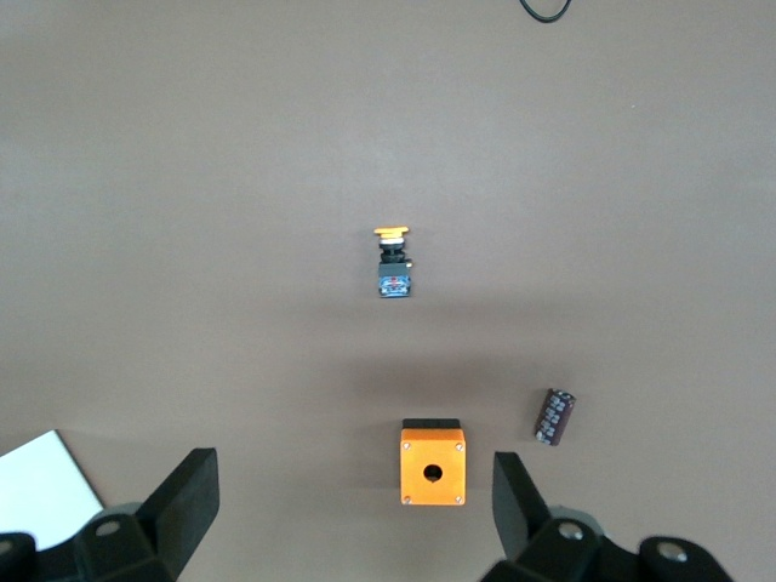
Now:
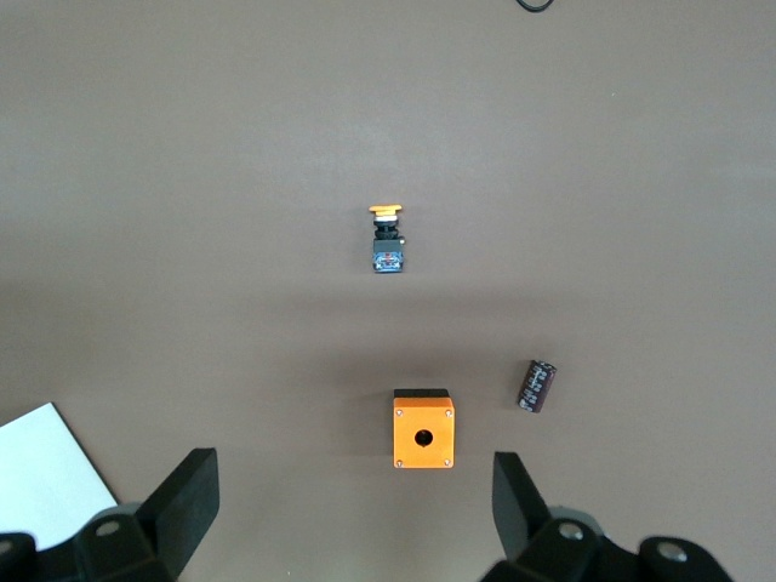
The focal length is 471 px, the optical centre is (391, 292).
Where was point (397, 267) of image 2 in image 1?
[403, 291]
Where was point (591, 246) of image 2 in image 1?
[611, 268]
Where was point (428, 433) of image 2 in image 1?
[438, 468]
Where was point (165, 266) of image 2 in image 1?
[167, 291]
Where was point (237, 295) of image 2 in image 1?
[239, 320]
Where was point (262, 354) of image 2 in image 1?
[265, 381]
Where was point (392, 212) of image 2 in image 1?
[398, 235]
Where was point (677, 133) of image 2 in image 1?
[703, 147]
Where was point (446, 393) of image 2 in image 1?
[458, 424]
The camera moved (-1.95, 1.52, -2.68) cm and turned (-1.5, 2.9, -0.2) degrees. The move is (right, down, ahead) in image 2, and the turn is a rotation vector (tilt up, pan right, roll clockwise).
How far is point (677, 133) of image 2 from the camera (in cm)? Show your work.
Match in image 1: (703, 147)
Lens distortion: small
Corrected for the turn = (703, 147) rotated by (1.5, -2.9, 0.2) degrees = (673, 139)
Parallax in y = 139 - 133 = 6 px, too small to triangulate
Depth by eye ~ 56.0 cm
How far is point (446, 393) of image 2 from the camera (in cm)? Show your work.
Match in image 1: (458, 424)
Lens distortion: small
Corrected for the turn = (458, 424) rotated by (1.5, -2.9, 0.2) degrees = (433, 410)
Parallax in y = 410 - 393 = 17 px
Pixels from centre = 410 - 292 = 118 px
Depth = (focal length * move down - pixels from centre * move ahead) / parallax = (471 * 1.52 - 118 * (-2.68)) / 17 = (715.92 - (-316.24)) / 17 = 1032.16 / 17 = 60.7 cm
